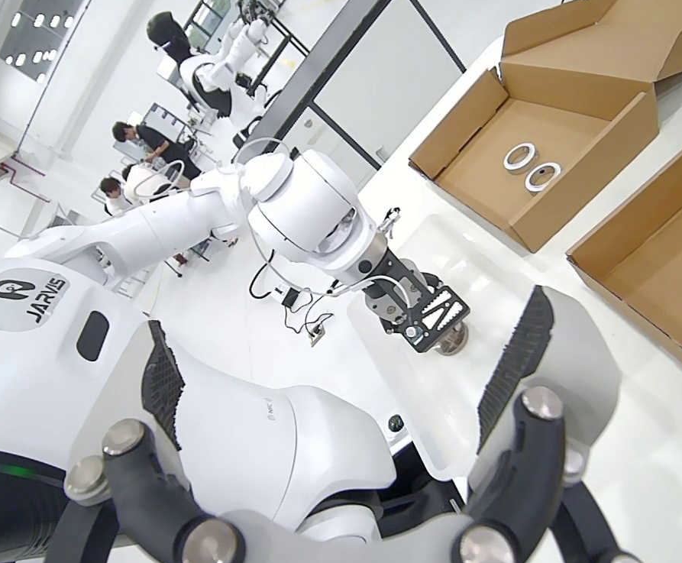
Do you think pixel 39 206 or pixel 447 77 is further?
pixel 39 206

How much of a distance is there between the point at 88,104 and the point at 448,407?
6.601 m

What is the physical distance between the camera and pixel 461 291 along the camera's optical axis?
544 millimetres

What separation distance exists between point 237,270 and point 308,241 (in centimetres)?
354.0

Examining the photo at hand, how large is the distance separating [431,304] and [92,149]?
6671 millimetres

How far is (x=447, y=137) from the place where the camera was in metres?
0.692

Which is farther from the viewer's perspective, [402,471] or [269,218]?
[402,471]

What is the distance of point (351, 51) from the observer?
0.932 meters

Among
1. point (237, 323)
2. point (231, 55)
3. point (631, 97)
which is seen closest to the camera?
point (631, 97)

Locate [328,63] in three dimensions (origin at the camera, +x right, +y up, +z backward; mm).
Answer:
(-36, 542, -936)

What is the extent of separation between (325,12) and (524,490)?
5167 millimetres

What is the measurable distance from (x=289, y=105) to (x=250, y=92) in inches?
49.94

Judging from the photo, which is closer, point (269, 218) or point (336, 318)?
point (269, 218)

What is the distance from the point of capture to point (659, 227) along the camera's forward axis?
0.373 meters

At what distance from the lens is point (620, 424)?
321 mm

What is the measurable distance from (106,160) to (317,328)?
5.249 meters

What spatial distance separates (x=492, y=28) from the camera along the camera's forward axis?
7.327 ft

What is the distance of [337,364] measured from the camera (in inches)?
75.39

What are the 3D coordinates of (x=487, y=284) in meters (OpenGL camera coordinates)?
(0.204, -0.005, -0.514)

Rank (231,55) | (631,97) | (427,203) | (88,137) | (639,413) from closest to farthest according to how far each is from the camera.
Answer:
(639,413) → (631,97) → (427,203) → (231,55) → (88,137)

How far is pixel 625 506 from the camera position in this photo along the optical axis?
0.947 ft

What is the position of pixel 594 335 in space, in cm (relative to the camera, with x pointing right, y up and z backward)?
(5.9, -1.3, -8.2)

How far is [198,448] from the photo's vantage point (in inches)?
15.53
